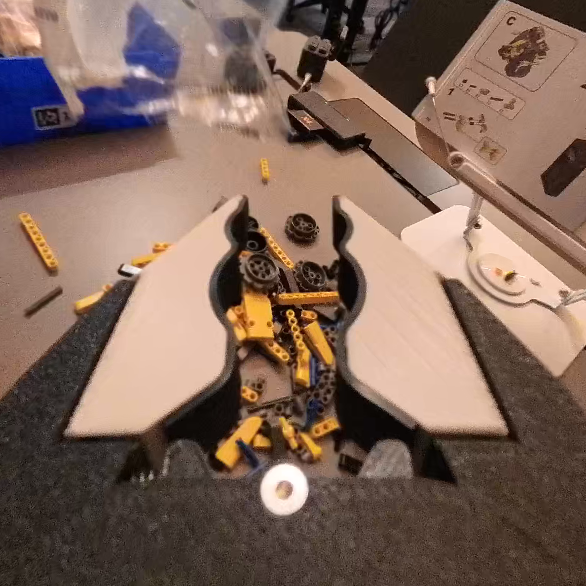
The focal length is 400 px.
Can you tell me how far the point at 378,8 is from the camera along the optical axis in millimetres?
3567

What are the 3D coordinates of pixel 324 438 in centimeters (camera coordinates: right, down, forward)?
(2.5, 11.0, 33.1)

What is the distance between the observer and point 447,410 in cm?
6.9

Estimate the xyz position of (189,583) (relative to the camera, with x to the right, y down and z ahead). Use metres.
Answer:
(-0.011, 0.031, 0.049)

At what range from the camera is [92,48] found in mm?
219

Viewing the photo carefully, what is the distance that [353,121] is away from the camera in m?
0.598

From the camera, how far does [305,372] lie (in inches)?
13.36

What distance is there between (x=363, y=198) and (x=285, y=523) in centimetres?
50.6

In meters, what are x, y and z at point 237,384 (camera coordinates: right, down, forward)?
(-0.010, 0.015, 0.074)

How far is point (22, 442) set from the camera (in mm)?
65

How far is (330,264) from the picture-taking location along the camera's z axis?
1.436ft

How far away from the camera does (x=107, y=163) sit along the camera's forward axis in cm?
44.3

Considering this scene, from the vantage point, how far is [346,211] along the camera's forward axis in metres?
0.121
